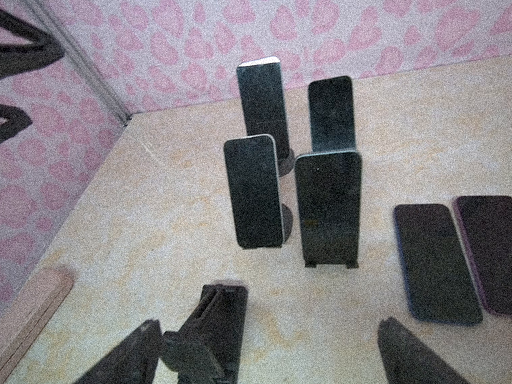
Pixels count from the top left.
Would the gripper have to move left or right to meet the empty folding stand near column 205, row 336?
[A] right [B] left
[B]
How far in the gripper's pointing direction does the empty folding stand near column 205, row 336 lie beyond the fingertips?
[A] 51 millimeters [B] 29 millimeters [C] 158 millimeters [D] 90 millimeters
[D]
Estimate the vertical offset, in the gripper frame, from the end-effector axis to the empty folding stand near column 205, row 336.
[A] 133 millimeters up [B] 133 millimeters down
[B]
